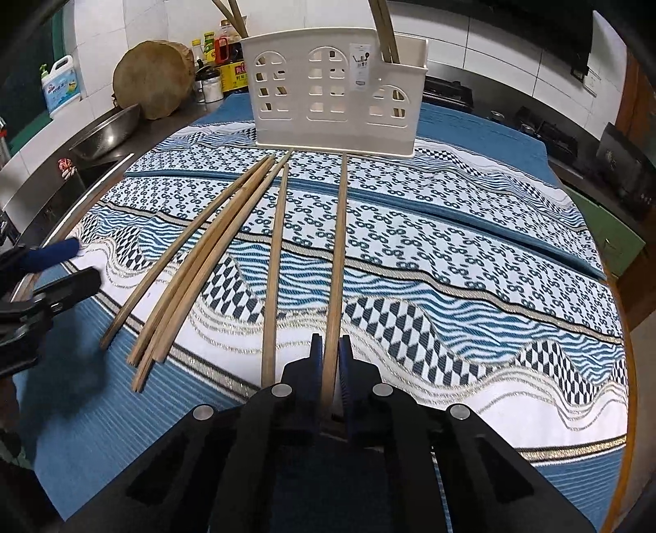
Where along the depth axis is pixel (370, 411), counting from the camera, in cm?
The camera is 6.9 centimetres from pixel (370, 411).
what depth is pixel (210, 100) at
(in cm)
I'd say 58.3 centimetres.
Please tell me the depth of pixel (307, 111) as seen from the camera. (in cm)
Somewhere near 22.5 centimetres.
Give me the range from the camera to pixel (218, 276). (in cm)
16.4 centimetres.
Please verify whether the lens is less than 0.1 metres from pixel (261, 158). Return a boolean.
false
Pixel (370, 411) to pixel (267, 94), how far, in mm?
I get 295 millimetres.
